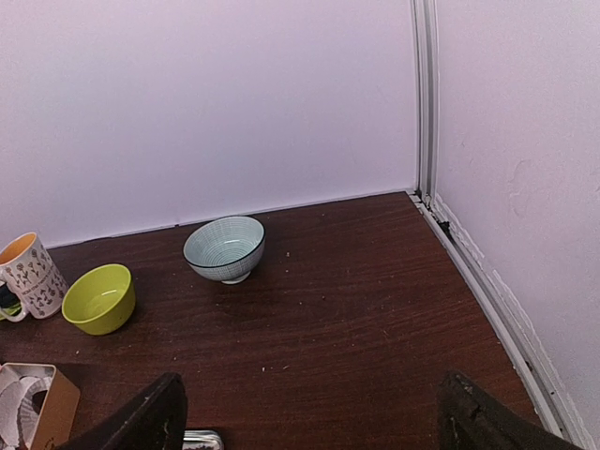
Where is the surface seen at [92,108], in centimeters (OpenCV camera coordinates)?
(-38.0, -20.5, 45.5)

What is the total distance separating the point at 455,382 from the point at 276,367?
25.2 cm

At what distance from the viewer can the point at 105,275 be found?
1.314ft

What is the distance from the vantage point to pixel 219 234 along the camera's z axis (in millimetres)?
444

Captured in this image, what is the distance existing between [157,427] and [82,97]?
0.587 meters

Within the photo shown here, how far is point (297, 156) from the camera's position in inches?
21.26

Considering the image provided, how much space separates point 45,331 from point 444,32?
762 millimetres

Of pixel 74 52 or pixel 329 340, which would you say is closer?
pixel 329 340

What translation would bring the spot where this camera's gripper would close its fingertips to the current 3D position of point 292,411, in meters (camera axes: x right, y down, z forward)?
(-0.012, 0.117, 0.164)

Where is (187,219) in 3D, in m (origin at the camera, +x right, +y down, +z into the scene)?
(-0.229, -0.007, 0.591)

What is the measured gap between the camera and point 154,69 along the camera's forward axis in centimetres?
43.8

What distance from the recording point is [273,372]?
0.294 meters

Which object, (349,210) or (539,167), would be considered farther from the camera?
(349,210)

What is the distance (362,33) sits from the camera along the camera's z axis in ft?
1.427

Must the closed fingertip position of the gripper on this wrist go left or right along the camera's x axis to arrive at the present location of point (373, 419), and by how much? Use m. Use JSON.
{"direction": "right", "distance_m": 0.059}

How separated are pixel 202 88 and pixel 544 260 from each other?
535 millimetres

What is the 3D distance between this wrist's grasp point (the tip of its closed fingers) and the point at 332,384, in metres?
0.208

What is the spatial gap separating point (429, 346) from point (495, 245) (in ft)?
0.617

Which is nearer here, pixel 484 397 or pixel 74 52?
pixel 484 397

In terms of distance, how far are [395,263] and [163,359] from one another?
0.313m

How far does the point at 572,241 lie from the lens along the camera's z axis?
0.765 feet

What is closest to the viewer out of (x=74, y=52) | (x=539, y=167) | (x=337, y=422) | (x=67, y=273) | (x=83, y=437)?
(x=83, y=437)

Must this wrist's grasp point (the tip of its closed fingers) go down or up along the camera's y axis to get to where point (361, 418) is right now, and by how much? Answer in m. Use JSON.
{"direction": "down", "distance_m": 0.117}

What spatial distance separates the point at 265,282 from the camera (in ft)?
1.348

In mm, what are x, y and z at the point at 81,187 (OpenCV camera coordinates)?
(-453, -73, 531)

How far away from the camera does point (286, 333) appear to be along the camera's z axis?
336 mm

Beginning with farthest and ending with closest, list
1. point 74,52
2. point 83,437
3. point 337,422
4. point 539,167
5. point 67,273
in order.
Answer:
point 67,273, point 74,52, point 539,167, point 337,422, point 83,437
